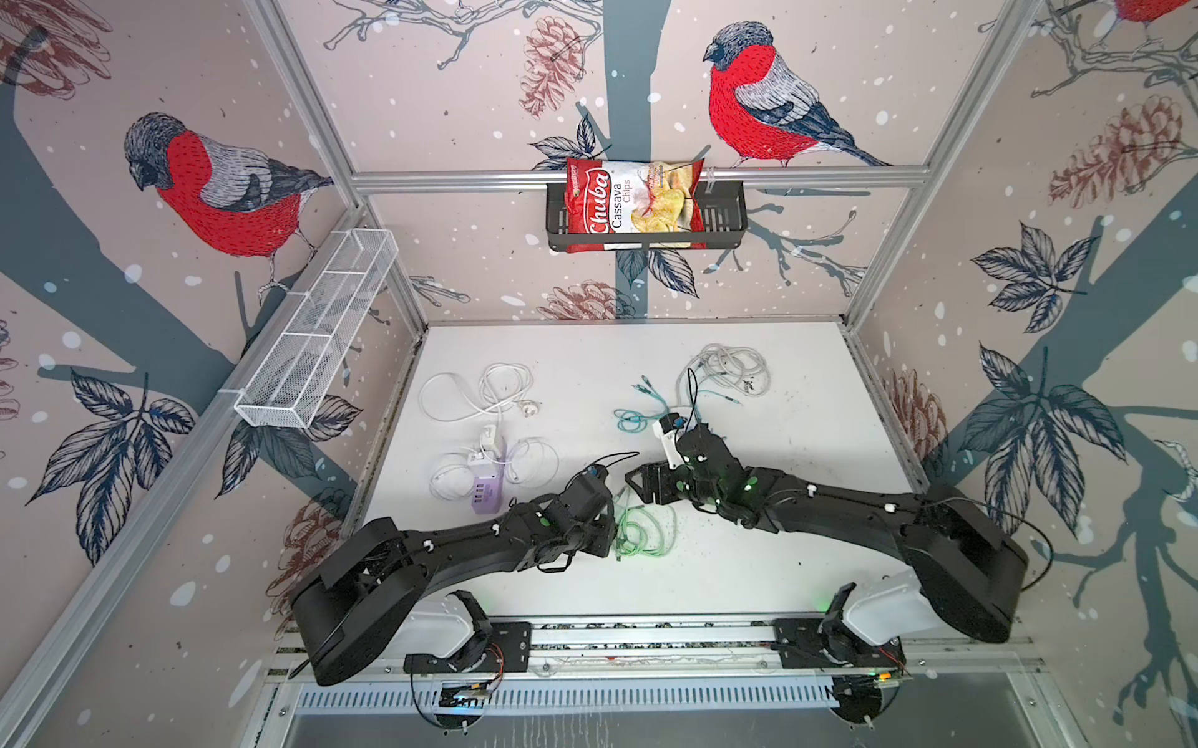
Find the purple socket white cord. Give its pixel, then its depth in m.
(505, 387), 1.103 m
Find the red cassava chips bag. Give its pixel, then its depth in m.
(602, 196), 0.908 m
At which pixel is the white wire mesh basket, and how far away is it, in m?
(291, 378), 0.727 m
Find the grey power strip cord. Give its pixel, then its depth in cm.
(743, 369), 113.2 cm
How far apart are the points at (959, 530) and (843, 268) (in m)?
0.841
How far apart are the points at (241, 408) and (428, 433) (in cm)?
42.8
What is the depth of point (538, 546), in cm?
60.1
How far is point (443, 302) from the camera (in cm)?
124.5
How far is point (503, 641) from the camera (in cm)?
74.3
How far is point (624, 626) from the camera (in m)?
0.778
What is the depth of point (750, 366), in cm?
114.8
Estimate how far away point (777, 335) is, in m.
1.255
